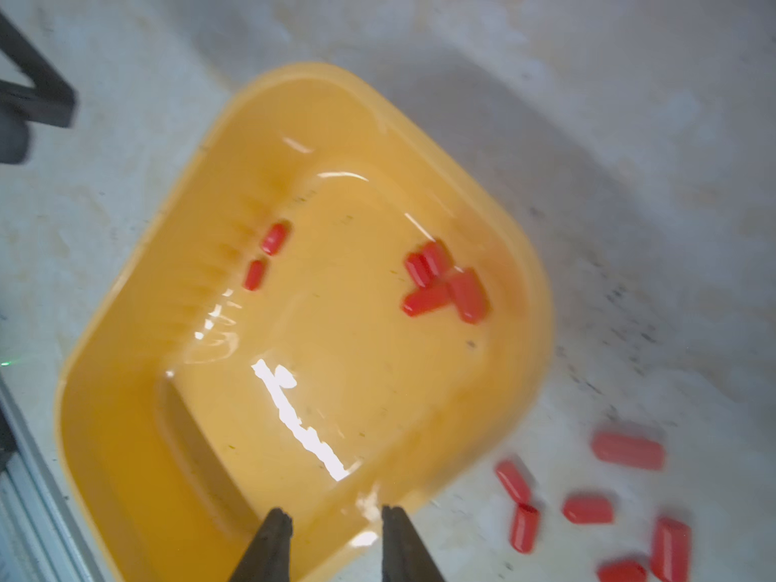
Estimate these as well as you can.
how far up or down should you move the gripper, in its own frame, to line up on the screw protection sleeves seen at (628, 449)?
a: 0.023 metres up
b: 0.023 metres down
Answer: b
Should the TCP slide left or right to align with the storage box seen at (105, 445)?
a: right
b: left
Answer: b
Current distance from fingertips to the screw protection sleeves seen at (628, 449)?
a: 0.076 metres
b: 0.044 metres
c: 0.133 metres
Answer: c
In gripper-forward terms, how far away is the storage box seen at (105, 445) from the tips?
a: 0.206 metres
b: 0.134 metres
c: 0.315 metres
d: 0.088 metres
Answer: d
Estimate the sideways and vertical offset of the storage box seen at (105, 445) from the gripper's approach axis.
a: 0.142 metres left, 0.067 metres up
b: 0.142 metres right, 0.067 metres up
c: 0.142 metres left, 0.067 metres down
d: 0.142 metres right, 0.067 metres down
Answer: c
